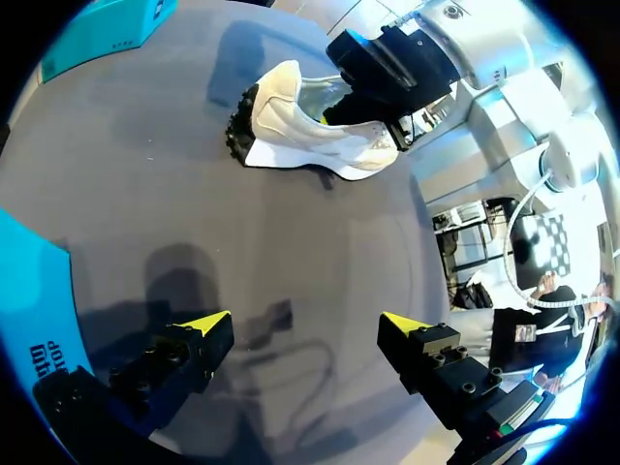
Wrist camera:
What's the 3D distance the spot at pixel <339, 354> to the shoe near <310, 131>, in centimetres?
roughly 25.5 centimetres
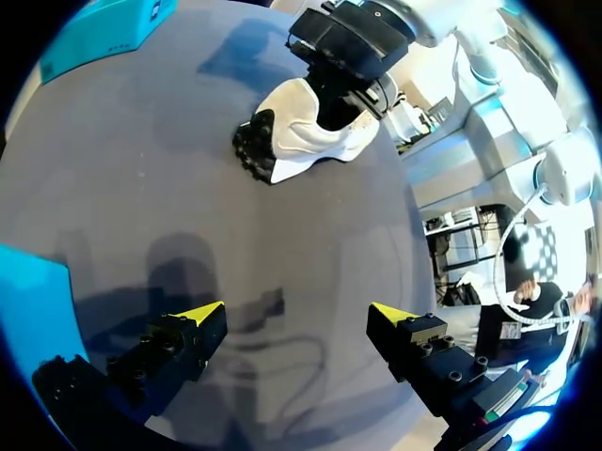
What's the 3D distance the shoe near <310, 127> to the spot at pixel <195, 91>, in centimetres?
roughly 19.5 centimetres
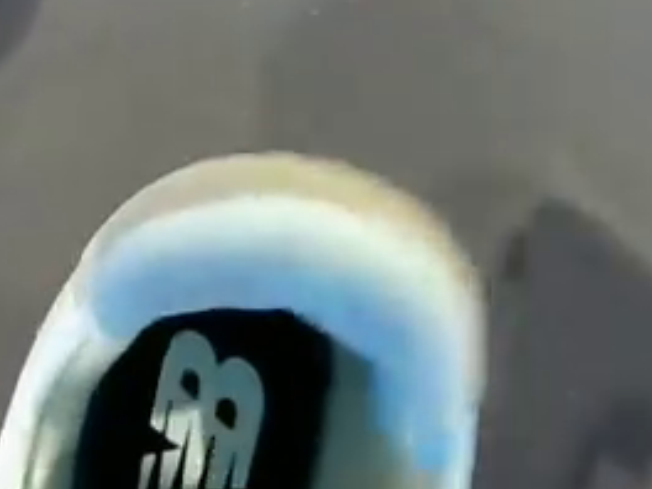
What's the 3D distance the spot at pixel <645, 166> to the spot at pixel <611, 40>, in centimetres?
roughly 7.1 centimetres
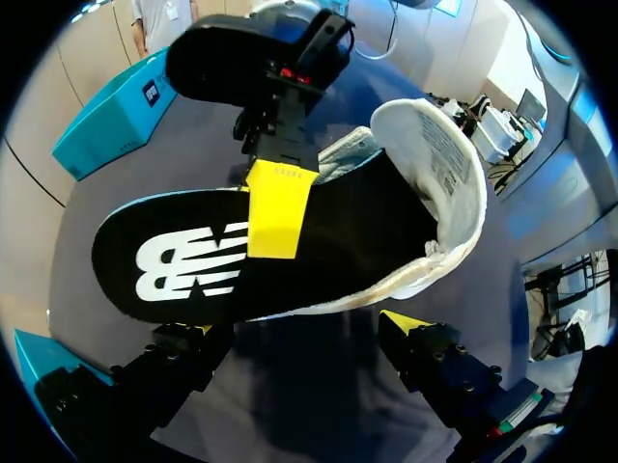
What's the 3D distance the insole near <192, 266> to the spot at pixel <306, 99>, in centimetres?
roughly 9.4 centimetres
